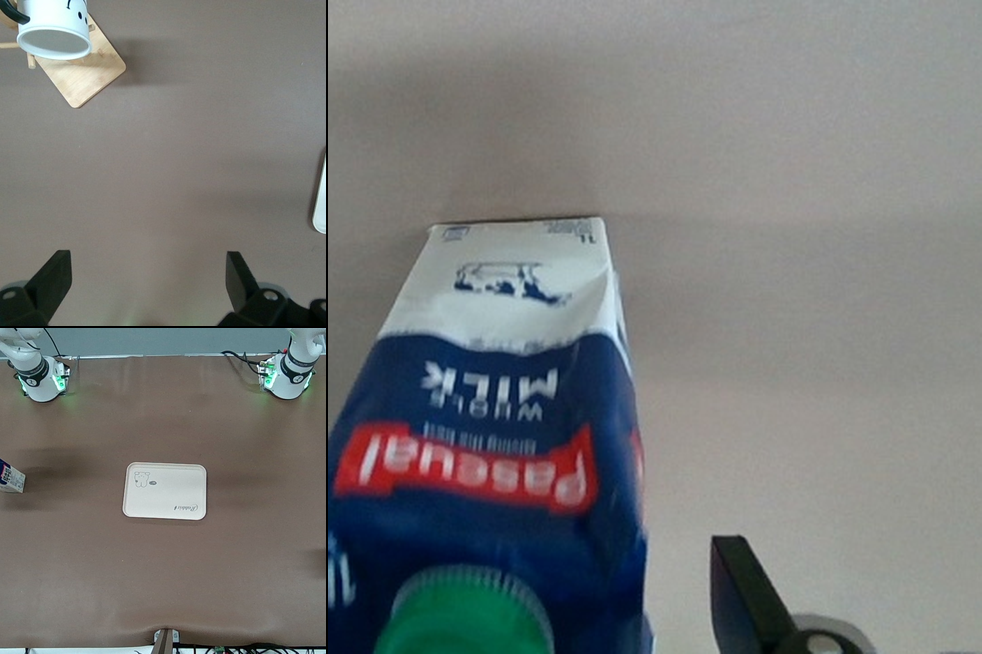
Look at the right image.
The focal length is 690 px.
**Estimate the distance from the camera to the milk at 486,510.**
133 millimetres

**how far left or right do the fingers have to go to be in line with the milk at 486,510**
3 millimetres to the left

